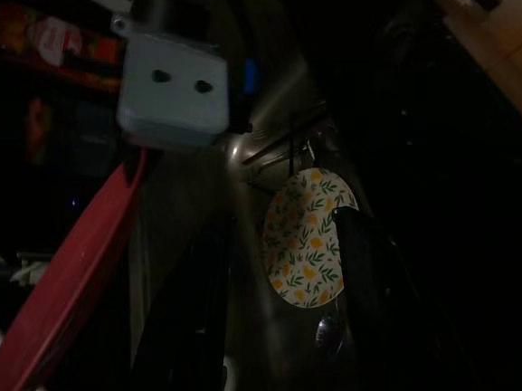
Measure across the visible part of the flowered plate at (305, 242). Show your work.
Real size ~ 18.8 cm
Opposite edges: (294, 304), (319, 168)
Size in the image = sqrt((319 - 294)**2 + (304 - 168)**2) = 138 px
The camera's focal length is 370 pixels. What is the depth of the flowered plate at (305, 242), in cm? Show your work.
Depth = focal length * real size / size in the image = 370 * 18.8 / 138 = 50.4 cm
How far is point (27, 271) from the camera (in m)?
0.47
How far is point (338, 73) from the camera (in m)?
0.19
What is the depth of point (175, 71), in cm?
17.3
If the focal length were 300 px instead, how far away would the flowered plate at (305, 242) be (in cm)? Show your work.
Depth = focal length * real size / size in the image = 300 * 18.8 / 138 = 40.9 cm
